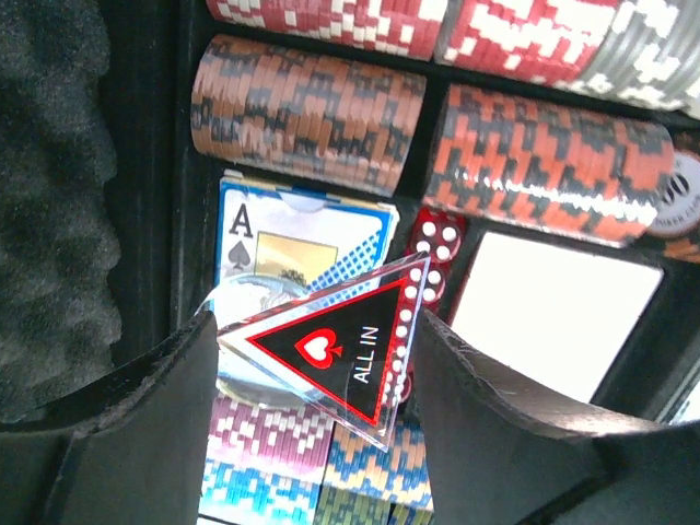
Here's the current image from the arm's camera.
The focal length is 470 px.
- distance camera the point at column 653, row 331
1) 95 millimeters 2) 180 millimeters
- 2) 180 millimeters
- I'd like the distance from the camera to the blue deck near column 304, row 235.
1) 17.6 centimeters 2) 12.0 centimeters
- 1) 17.6 centimeters
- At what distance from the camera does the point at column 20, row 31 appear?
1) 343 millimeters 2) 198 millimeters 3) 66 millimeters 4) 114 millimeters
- 4) 114 millimeters
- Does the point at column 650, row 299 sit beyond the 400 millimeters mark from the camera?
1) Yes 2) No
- 2) No
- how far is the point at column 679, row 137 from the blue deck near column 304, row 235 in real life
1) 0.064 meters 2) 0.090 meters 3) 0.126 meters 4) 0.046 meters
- 3) 0.126 meters
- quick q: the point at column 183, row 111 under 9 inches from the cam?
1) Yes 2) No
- 1) Yes
